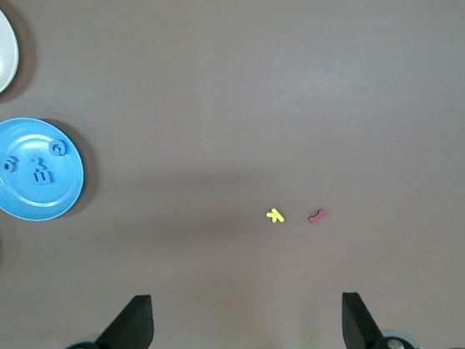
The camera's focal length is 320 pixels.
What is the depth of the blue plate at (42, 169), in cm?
61.7
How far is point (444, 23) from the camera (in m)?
0.59
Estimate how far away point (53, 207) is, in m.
0.63
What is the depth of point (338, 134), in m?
0.62
